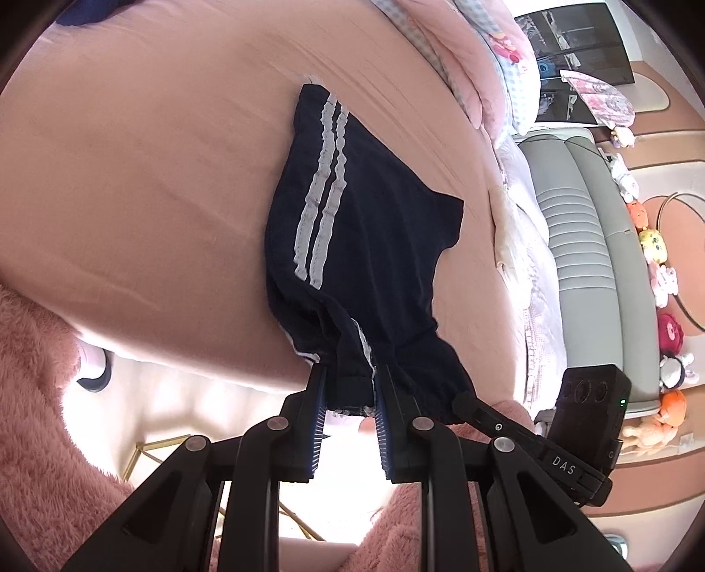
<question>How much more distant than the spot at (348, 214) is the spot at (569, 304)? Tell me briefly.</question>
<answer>64.3 cm, approximately.</answer>
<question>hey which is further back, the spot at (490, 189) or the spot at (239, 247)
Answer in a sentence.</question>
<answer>The more distant is the spot at (490, 189).</answer>
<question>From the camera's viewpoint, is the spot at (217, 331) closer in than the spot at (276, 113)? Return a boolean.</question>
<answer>True</answer>
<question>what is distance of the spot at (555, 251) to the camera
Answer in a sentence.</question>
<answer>The camera is 91.8 cm from the spot at (555, 251).</answer>
